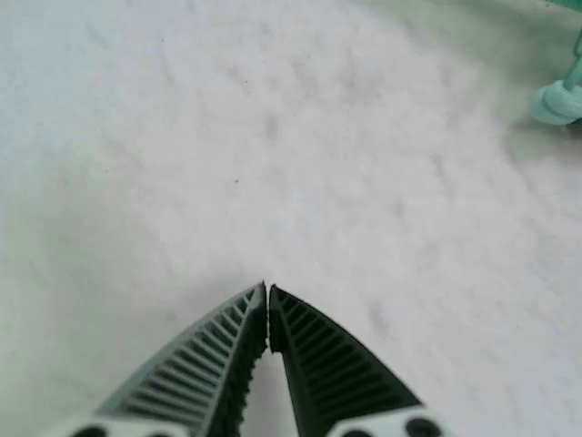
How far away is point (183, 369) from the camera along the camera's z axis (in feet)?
0.299

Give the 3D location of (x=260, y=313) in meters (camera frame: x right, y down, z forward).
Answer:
(-0.006, 0.028, 0.114)

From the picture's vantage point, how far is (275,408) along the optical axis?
15.1 cm

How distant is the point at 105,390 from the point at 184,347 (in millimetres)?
83

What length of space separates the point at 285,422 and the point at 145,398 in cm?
8.2

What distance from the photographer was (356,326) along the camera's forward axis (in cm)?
15.5

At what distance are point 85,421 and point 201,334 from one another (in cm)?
3.2

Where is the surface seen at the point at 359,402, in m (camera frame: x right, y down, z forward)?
(0.015, 0.038, 0.082)

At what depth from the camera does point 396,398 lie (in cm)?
8.2

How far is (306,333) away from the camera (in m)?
0.102

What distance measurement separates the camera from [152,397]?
0.083 meters

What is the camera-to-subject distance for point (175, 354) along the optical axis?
9.4cm

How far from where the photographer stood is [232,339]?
9.9 centimetres

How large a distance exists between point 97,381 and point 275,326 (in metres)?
0.088

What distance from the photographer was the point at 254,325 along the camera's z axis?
0.357 ft

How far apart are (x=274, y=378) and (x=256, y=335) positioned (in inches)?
1.96

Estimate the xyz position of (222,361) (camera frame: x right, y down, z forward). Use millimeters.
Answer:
(-13, 34, 93)
